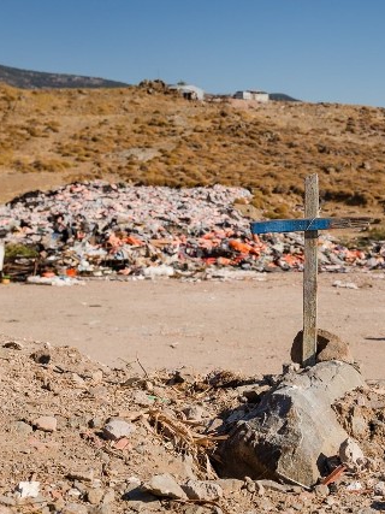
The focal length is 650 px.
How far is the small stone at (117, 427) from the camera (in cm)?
435.2
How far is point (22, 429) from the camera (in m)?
4.195
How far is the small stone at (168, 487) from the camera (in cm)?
370.1
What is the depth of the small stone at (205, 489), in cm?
377.9
